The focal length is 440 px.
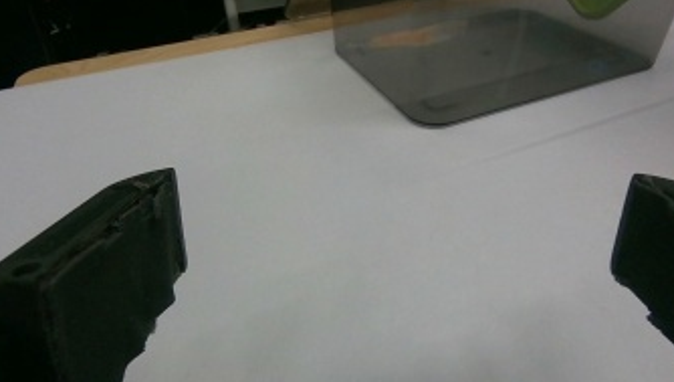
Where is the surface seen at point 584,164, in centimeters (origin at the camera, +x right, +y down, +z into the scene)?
(14.4, -1.5, 24.8)

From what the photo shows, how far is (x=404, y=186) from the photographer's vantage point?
0.24m

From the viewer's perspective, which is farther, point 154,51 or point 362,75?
point 154,51

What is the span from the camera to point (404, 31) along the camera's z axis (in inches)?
10.31

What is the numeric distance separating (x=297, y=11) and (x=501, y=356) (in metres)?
0.40

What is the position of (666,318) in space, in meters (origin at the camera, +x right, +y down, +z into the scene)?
(0.058, 0.022, 0.075)

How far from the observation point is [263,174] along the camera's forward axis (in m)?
0.26

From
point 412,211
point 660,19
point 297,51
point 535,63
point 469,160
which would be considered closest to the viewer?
point 412,211

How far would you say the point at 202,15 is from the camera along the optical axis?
5.170 feet

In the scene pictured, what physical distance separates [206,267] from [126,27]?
69.86 inches

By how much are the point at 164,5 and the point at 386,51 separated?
1.48 meters

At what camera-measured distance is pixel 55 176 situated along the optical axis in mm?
270

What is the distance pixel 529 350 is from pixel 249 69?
30.0 cm

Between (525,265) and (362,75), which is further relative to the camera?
(362,75)

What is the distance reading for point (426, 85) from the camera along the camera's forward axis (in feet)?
0.88

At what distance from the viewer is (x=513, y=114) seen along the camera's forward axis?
29.2cm

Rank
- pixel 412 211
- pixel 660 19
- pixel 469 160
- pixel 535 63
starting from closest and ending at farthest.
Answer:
pixel 412 211 → pixel 469 160 → pixel 535 63 → pixel 660 19

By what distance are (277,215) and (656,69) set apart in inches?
12.68

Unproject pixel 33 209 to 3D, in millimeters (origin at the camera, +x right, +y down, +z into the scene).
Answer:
(-167, 10, 248)

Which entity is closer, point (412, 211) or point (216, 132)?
point (412, 211)

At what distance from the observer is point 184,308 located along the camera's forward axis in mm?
192

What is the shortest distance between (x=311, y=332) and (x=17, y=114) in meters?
0.30

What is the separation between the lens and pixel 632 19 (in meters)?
0.29
